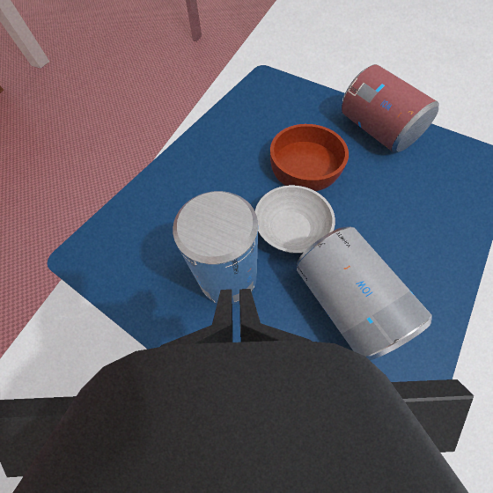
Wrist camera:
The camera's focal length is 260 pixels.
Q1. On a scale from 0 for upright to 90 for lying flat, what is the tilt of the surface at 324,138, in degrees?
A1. 7°

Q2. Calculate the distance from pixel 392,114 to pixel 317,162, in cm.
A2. 11 cm

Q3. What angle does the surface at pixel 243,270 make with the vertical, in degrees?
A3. 0°

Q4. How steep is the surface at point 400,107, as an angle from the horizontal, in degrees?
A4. 40°

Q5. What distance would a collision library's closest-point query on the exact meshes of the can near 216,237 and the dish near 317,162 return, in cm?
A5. 12 cm

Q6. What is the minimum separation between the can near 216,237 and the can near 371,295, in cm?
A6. 4 cm

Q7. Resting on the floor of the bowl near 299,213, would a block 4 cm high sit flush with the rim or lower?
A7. No

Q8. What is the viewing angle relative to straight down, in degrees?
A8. 27°

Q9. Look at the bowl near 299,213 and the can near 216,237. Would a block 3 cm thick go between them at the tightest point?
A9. No

